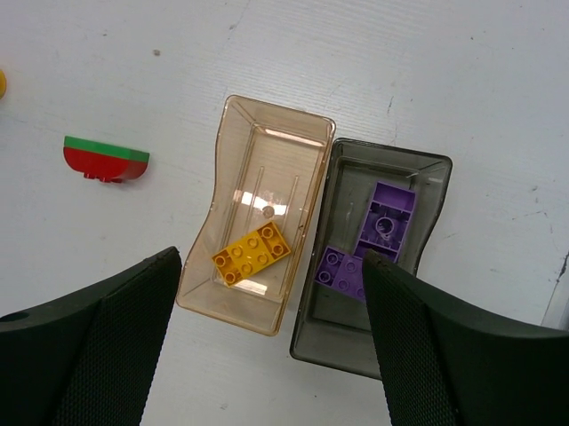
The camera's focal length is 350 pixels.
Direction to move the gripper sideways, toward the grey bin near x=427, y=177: right.
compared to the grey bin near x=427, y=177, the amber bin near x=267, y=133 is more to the left in this shot.
